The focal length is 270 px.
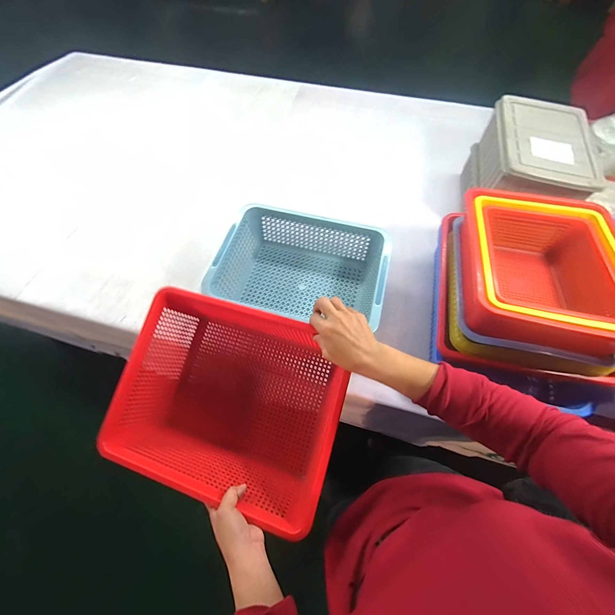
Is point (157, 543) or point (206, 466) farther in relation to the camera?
point (157, 543)

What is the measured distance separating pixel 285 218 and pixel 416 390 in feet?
1.780

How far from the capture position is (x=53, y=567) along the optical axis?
1.200 metres

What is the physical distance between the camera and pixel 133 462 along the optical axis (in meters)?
0.452

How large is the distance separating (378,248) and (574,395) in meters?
0.524

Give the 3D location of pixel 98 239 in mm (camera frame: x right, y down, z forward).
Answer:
(-646, -209, 843)

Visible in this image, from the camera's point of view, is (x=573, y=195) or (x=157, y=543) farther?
(x=157, y=543)

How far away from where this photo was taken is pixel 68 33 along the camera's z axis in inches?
66.31

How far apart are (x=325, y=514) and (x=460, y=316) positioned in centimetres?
86.3

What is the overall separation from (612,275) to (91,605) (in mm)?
2183

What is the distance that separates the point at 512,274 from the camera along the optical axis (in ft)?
1.947

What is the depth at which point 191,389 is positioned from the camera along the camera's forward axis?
1.939ft

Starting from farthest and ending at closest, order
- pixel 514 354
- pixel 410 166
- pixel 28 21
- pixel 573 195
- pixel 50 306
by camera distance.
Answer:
pixel 28 21
pixel 410 166
pixel 50 306
pixel 573 195
pixel 514 354

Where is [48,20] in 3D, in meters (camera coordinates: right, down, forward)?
(-1.499, -1.660, 1.584)

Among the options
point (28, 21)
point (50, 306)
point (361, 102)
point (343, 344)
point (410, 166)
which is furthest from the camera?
point (28, 21)

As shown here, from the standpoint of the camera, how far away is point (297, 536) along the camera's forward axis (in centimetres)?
38.4

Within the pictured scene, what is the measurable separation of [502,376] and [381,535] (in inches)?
19.62

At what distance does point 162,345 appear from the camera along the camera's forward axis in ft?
1.785

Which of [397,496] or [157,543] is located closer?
[397,496]

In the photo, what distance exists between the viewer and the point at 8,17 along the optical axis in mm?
1411

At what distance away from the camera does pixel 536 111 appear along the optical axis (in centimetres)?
70.6

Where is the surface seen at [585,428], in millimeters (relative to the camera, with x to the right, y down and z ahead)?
(268, 117, 264)

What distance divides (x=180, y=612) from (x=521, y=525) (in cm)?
198.4
